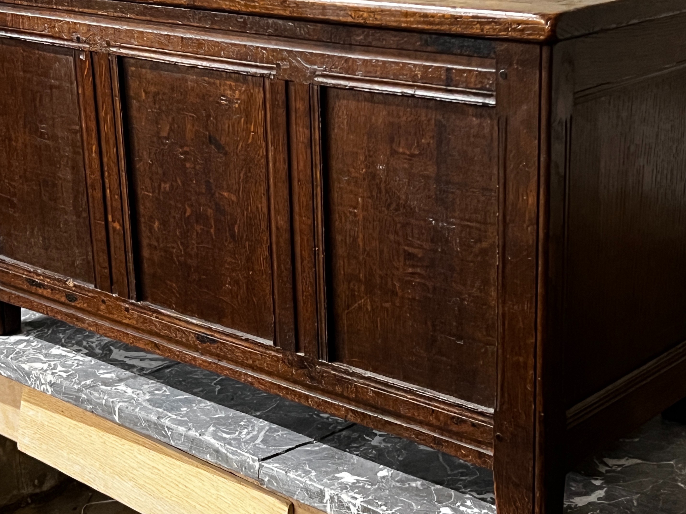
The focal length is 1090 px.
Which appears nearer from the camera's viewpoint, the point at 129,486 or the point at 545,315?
the point at 545,315

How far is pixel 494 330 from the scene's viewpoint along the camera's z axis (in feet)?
3.93

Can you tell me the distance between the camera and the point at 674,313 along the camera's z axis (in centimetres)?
137

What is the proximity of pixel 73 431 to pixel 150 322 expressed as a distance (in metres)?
0.25

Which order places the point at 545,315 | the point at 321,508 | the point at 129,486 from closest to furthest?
1. the point at 545,315
2. the point at 321,508
3. the point at 129,486

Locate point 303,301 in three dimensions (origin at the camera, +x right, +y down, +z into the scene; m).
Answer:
(-0.05, 0.06, 1.38)

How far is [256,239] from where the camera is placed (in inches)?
55.7

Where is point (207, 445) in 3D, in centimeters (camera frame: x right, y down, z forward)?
(-18, 25, 147)

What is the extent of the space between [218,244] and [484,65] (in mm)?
508

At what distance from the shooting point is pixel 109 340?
1831 mm

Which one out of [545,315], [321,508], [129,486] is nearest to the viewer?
[545,315]

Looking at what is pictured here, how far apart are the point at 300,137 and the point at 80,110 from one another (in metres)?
0.43

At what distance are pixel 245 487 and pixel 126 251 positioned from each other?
15.3 inches

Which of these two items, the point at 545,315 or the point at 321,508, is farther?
the point at 321,508

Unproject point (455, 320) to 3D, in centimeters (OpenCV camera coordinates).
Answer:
(13, 7, 124)

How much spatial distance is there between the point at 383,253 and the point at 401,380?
16 cm

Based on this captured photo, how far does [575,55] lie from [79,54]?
2.50ft

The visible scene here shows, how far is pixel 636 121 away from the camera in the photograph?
1.21 m

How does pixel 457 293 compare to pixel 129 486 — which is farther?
pixel 129 486

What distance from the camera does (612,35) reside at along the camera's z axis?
113 cm

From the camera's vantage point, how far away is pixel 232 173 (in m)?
1.41

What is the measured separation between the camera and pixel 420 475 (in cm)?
137

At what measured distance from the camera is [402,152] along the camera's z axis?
1.22 metres
